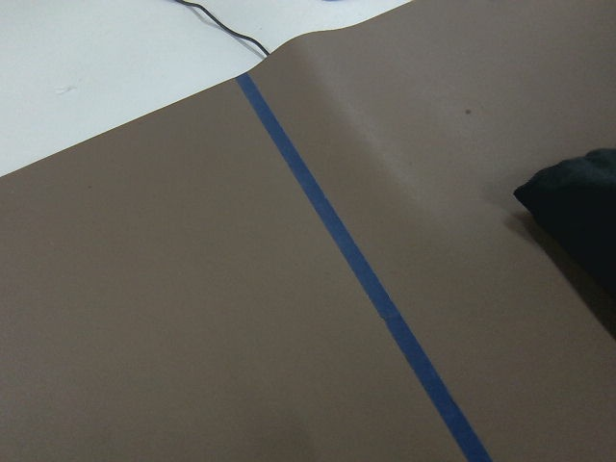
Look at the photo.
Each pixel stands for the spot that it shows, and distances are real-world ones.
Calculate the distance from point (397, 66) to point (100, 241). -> Around 239 mm, point to point.
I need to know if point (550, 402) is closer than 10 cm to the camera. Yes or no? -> No.
